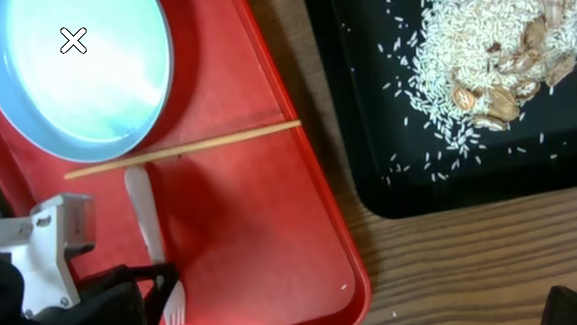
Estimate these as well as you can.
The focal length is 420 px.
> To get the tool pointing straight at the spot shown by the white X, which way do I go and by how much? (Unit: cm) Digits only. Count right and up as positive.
-22.6, 1.4
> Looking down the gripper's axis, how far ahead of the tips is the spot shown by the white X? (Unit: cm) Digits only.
27.7
